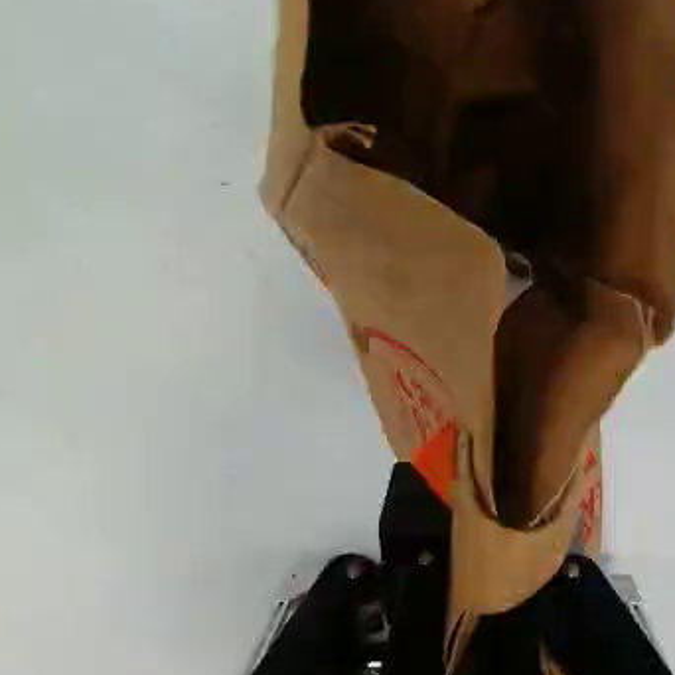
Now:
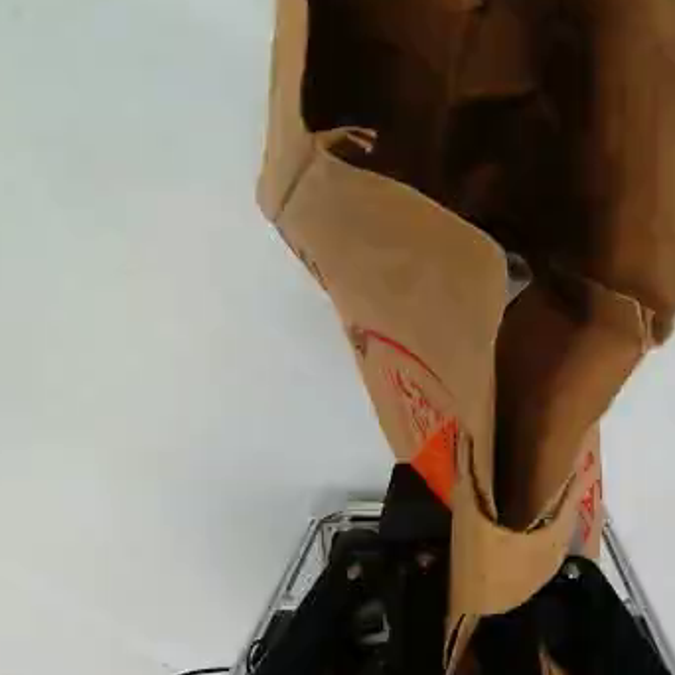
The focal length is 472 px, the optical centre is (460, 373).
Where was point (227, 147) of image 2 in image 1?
[169, 148]
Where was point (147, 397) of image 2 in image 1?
[85, 448]
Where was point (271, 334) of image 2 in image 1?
[230, 375]
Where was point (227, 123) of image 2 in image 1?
[168, 118]
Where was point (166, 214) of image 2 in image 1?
[97, 231]
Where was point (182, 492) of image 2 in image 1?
[133, 555]
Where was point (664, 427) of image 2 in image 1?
out of view
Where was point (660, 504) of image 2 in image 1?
out of view
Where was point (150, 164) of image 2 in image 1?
[75, 170]
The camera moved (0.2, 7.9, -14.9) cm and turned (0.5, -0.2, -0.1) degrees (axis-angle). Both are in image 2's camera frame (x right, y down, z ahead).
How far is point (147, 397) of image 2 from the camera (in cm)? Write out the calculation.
Match in image 1: (85, 448)
Lens distortion: small
With the camera's turn undone = (85, 448) rotated by (-0.5, 0.2, 0.1) degrees = (87, 451)
Disparity in x = 87 - 147 = -60 px
Pixels from centre = 87 - 460 = -373 px
Depth = (focal length × move right - pixels from centre × move ahead) / disparity = (472 × 0.2 - (-373) × (-14.9)) / (-60) = (94.4 - 5557.7) / (-60) = -5463.3 / (-60) = 91.1 cm
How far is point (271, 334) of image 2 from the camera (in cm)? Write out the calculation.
Match in image 1: (230, 375)
Lens distortion: small
With the camera's turn undone = (230, 375) rotated by (-0.5, 0.2, 0.1) degrees = (232, 379)
Disparity in y = 379 - 334 = 45 px
Pixels from centre = 379 - 373 = 6 px
Depth = (focal length × move down - pixels from centre × move ahead) / disparity = (472 × 7.9 - 6 × (-14.9)) / 45 = (3728.8 - (-89.4)) / 45 = 3818.2 / 45 = 84.8 cm
